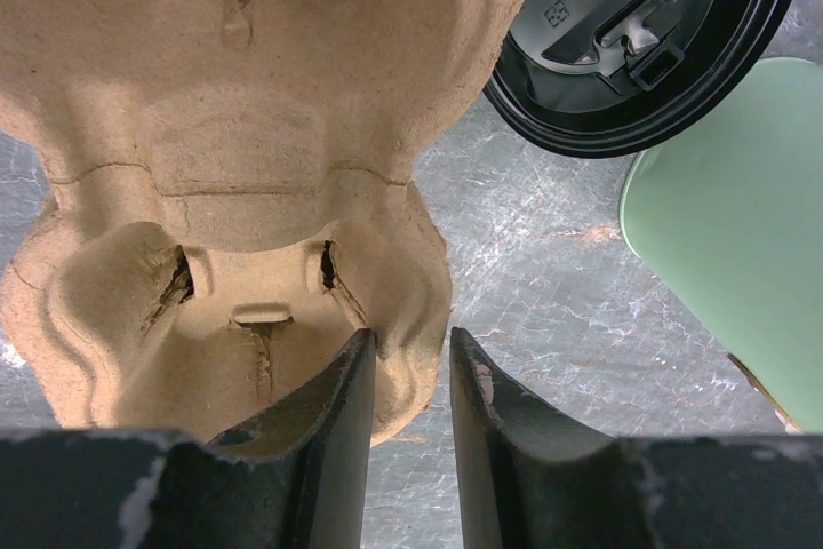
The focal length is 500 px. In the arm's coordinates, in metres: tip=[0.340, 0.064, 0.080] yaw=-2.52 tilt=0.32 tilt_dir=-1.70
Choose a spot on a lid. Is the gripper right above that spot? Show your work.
Lid: pixel (616, 69)
Going straight down, the gripper lands at: (410, 337)
Offset right in the image ≈ 0.079 m
Offset up in the image ≈ 0.061 m
Image right, in the arm's axes = (cos(yaw), sin(yaw)) = (cos(-2.52), sin(-2.52)) = (-0.813, -0.582)
Image up, in the arm's axes = (-sin(yaw), cos(yaw)) = (0.582, -0.813)
Move = offset right × image right + offset up × image up = 0.079 × (-0.813, -0.582) + 0.061 × (0.582, -0.813) = (-0.029, -0.096) m
New position = tip + move = (0.340, 0.064) + (-0.029, -0.096) = (0.311, -0.032) m
Length of the move = √((-0.029)² + (-0.096)²) = 0.100 m
Lined up (within 0.02 m)? 0.100 ≥ 0.02, so no
